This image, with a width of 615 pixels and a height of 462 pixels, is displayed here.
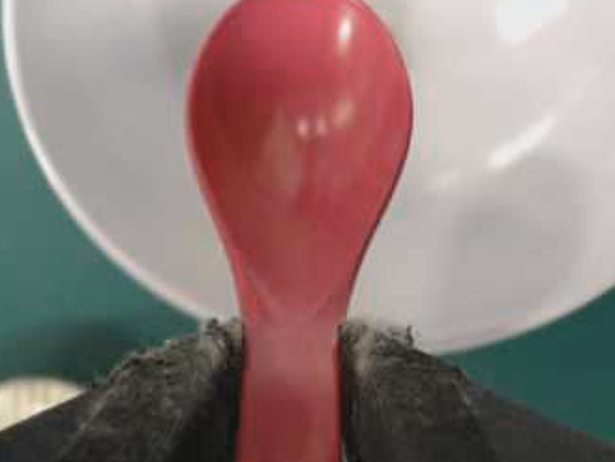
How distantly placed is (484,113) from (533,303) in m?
0.077

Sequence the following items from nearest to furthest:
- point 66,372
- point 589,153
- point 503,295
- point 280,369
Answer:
1. point 280,369
2. point 503,295
3. point 589,153
4. point 66,372

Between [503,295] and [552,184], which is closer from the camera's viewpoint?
[503,295]

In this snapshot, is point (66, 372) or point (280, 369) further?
point (66, 372)

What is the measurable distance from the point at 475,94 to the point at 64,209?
0.107 m

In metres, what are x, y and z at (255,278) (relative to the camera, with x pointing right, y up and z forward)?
(-0.007, -0.007, 0.168)

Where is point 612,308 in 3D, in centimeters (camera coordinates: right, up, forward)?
(7.1, -1.8, 28.4)

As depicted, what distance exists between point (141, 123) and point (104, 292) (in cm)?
5.3

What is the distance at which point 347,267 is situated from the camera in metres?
0.171

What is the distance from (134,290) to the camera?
0.302 meters

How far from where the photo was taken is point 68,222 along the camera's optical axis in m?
0.309

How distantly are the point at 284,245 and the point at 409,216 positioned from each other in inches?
4.11

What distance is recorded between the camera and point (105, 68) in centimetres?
26.5

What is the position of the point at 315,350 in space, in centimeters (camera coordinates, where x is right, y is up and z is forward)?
(0.1, -1.6, 16.0)

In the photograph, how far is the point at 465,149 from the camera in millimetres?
283

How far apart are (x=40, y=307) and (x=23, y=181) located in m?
0.033

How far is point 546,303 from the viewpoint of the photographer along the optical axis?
8.56 inches

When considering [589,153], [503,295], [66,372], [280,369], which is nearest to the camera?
[280,369]

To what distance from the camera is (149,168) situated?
0.263 m

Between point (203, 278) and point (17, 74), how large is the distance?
0.054 metres

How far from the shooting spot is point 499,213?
0.267 m

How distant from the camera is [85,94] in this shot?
10.10 inches

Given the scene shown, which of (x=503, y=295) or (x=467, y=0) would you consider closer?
(x=503, y=295)
